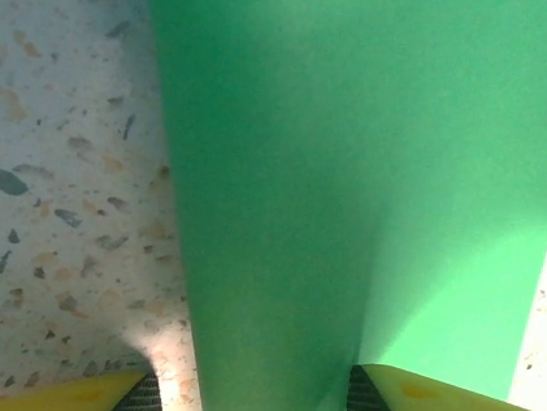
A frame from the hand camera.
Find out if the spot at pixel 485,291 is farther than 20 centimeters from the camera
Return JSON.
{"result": false}
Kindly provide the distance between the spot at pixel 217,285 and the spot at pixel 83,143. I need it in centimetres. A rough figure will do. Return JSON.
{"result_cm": 3}
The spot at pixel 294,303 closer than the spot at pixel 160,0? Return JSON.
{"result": false}
